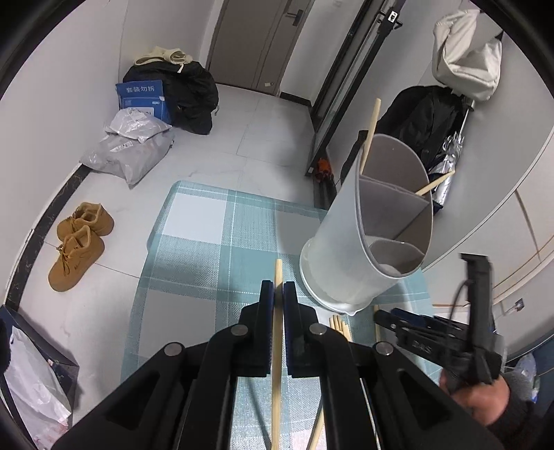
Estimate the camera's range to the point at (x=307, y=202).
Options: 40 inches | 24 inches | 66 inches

40 inches

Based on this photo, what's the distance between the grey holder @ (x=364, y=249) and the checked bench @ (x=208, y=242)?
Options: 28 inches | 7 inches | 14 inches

7 inches

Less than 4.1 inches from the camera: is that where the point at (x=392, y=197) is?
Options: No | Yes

No

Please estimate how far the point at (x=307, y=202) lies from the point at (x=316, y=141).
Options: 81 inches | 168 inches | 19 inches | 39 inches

19 inches

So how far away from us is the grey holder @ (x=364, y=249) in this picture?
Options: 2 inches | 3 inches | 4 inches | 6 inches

6 inches

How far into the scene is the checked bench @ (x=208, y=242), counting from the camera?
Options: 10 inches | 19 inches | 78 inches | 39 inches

10 inches

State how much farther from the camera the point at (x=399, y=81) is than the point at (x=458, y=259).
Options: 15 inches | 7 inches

7 inches

